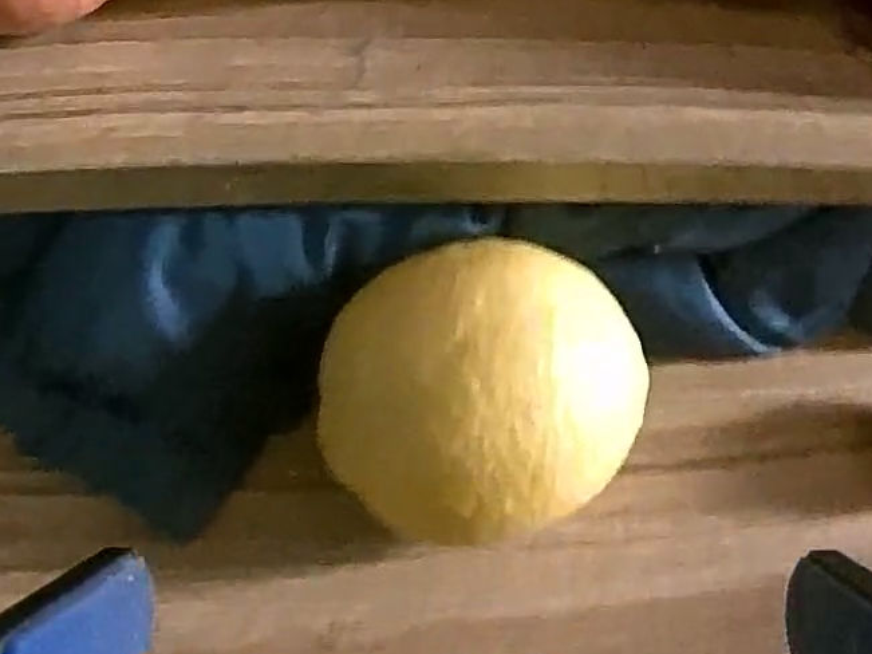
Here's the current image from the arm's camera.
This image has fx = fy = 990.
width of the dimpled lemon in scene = 6.0cm
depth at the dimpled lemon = 16.5cm
